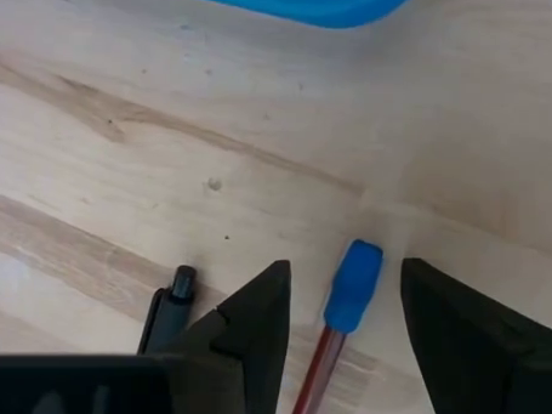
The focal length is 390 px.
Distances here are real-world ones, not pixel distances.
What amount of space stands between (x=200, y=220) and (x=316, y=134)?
3.8cm

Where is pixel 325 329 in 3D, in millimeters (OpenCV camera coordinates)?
(13, 31, 100)

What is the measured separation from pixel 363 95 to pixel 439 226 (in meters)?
0.034

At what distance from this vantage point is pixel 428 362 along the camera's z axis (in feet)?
0.275

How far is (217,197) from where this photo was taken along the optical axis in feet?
0.334

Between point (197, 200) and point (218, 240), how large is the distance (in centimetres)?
1.2

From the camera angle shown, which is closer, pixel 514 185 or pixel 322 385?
pixel 514 185

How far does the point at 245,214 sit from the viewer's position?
101mm

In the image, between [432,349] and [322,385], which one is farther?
[322,385]

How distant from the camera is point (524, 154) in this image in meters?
0.077

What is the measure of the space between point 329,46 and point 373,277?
53 mm

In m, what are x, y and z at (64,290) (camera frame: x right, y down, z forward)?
(-0.065, 0.026, 0.126)

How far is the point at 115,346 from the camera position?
0.126 metres

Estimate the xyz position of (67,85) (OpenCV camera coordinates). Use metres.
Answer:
(-0.054, -0.032, 0.106)

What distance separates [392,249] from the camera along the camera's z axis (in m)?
0.091

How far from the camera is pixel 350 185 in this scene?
0.090 meters

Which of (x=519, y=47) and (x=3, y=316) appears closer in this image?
(x=519, y=47)

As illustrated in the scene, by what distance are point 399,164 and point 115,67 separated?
0.073 metres

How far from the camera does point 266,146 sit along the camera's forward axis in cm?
9.4

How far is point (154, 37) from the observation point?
0.095 m

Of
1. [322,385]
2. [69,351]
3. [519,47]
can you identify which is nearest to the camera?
[519,47]

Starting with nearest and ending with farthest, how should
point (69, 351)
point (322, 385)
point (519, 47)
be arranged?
point (519, 47)
point (322, 385)
point (69, 351)
